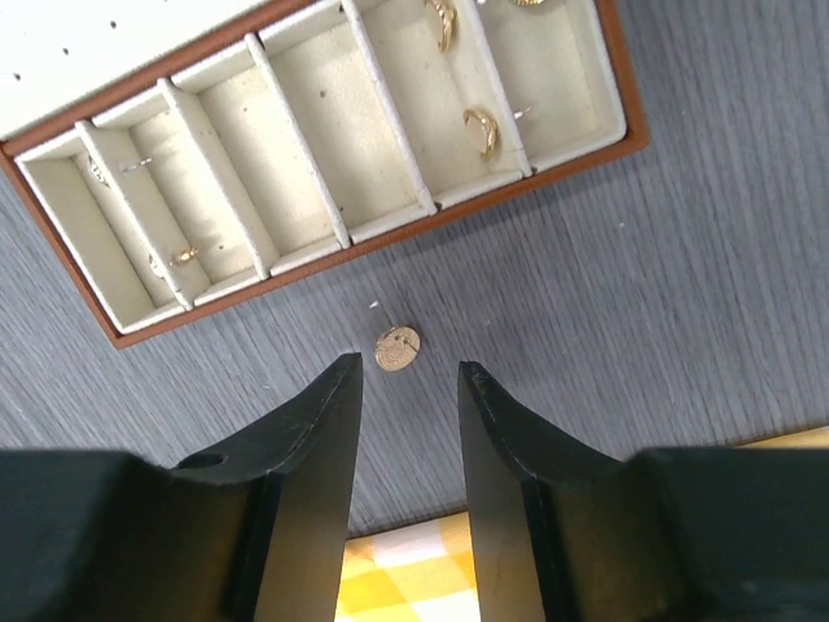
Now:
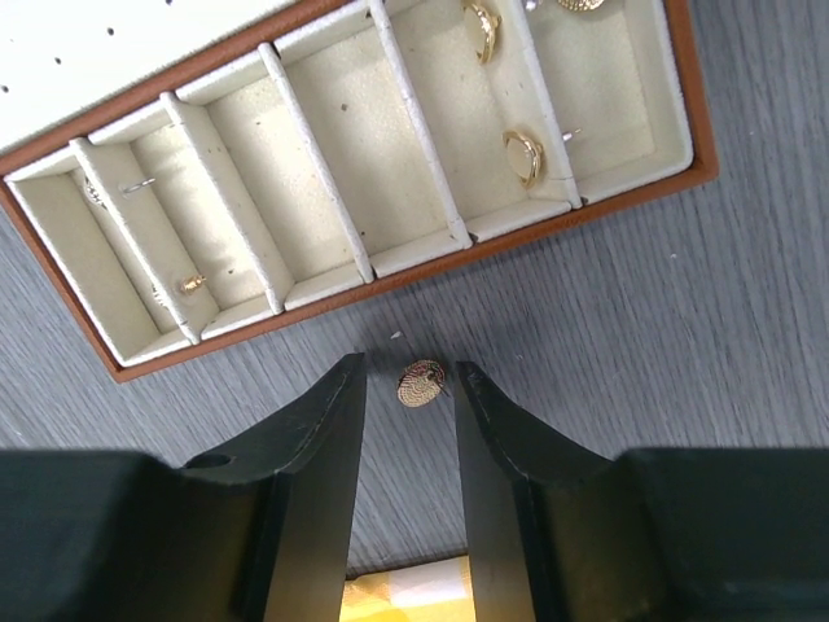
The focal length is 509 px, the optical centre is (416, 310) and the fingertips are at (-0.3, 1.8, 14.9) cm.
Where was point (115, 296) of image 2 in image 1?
[115, 270]
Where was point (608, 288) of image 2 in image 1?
[564, 256]
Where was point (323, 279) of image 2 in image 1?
[305, 250]
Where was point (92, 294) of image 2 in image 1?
[94, 267]
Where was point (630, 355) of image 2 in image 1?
[587, 319]
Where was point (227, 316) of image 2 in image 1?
[218, 286]
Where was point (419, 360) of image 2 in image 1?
[395, 327]
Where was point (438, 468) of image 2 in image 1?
[416, 431]
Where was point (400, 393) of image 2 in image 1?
[378, 357]
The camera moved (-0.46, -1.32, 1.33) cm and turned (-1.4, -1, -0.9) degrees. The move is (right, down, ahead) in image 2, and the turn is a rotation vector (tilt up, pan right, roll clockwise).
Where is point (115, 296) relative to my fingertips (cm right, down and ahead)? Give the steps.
Match in image 1: (115, 270)
Lens distortion: small
Corrected for the turn = (115, 270) rotated by (1.4, 1, 0.9) degrees = (127, 253)
Shift in y = 253 - 296 = -43 px
Pixels from centre = 253 - 310 = -57 px
Depth = (focal length × move down - pixels from centre × move ahead) / shift = (509 × (-1.32) - (-57) × 1.33) / (-43) = (-671.88 - (-75.81)) / (-43) = -596.07 / (-43) = 13.9 cm
Right of the camera = (x - centre x) × depth / focal length = (115 - 416) × 13.9 / 509 = -8.2 cm
Down from the camera = (y - centre y) × depth / focal length = (296 - 310) × 13.9 / 509 = -0.4 cm
Offset = (right, down, depth) - fingertips = (-8.2, -0.4, 13.9) - (-0.3, 1.8, 14.9) = (-7.9, -2.2, -1.0) cm
If I closed now, would that point be between the fingertips? no
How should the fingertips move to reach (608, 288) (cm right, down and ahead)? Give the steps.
Match in image 1: (564, 256)
Lens distortion: small
Corrected for the turn = (564, 256) rotated by (1.4, 1, 0.9) degrees = (575, 245)
Shift in y = 245 - 288 = -43 px
Pixels from centre = 245 - 310 = -65 px
Depth = (focal length × move down - pixels from centre × move ahead) / shift = (509 × (-1.32) - (-65) × 1.33) / (-43) = (-671.88 - (-86.45)) / (-43) = -585.43 / (-43) = 13.6 cm
Right of the camera = (x - centre x) × depth / focal length = (608 - 416) × 13.6 / 509 = 5.1 cm
Down from the camera = (y - centre y) × depth / focal length = (288 - 310) × 13.6 / 509 = -0.6 cm
Offset = (right, down, depth) - fingertips = (5.1, -0.6, 13.6) - (-0.3, 1.8, 14.9) = (5.4, -2.4, -1.3) cm
If I closed now, would that point be between the fingertips? no
